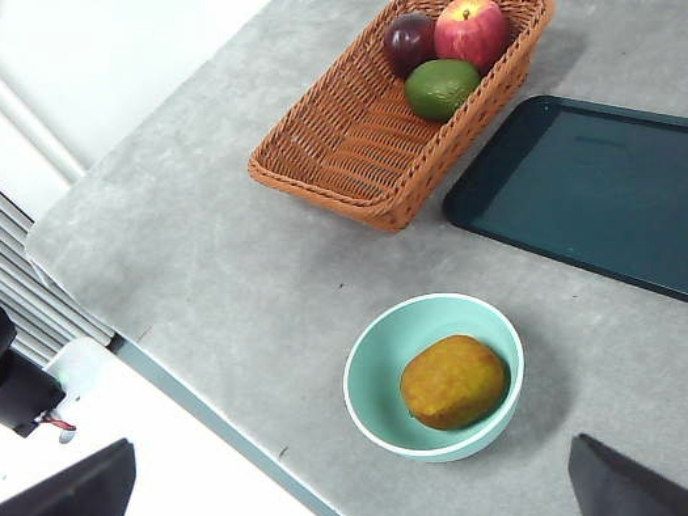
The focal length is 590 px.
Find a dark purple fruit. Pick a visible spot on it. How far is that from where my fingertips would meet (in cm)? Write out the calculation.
Where the fingertips would meet: pixel (357, 454), depth ≈ 12.3 cm
Dark purple fruit: pixel (408, 39), depth ≈ 58.8 cm
Ahead = object depth - fingertip depth = 58.8 - 12.3 = 46.5 cm
Right of the fingertips ≈ 5.4 cm
Down from the fingertips ≈ -30.0 cm
Distance = √(ahead² + right² + down²) = √(46.5² + 5.4² + (-30.0)²) = 55.6 cm
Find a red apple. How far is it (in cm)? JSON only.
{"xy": [472, 29], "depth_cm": 54.6}
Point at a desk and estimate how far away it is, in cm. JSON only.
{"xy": [252, 290], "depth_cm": 56.9}
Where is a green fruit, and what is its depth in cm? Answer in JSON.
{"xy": [443, 88], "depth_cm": 54.3}
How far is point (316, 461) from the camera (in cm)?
44.3
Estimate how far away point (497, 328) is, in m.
0.401
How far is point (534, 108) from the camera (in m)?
0.558
